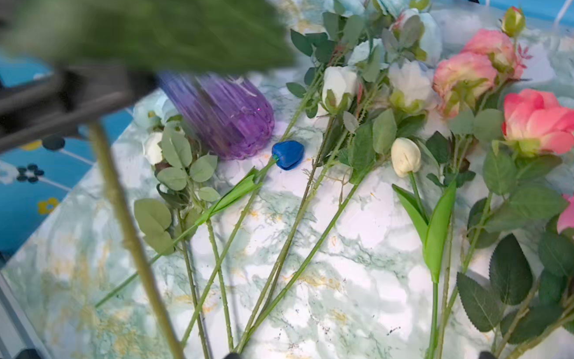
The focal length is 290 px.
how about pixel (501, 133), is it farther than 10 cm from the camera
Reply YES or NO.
YES
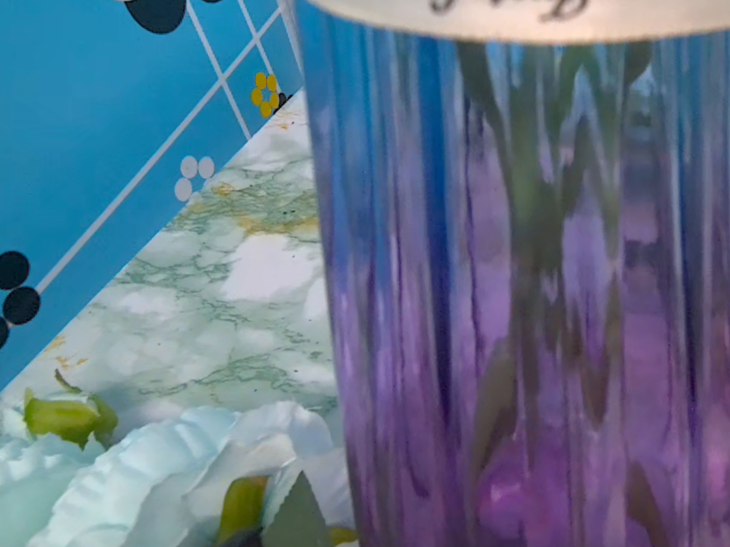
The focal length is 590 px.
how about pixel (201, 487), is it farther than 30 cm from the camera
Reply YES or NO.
NO
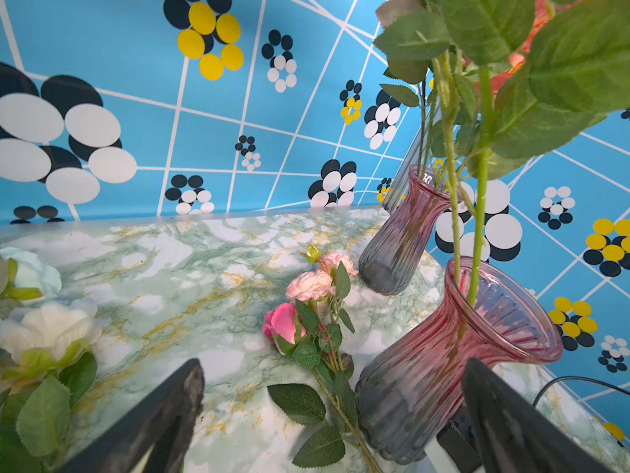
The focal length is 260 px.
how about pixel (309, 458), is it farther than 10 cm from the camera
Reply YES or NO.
YES
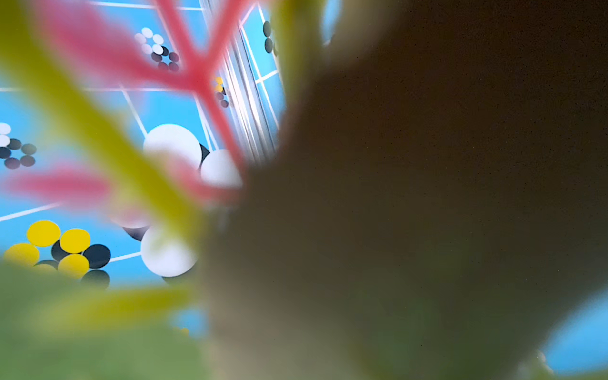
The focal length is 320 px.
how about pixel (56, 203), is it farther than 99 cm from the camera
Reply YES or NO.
NO
